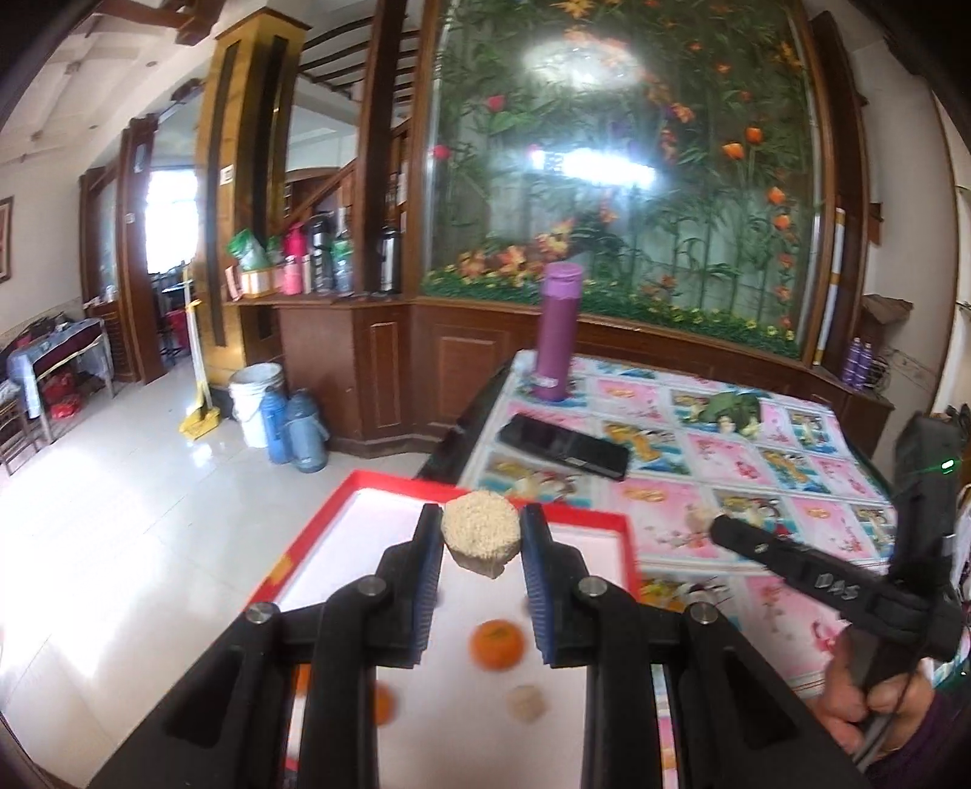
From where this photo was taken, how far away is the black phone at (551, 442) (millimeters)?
Estimated at 469 millimeters.
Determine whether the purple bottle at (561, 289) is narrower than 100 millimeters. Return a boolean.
True
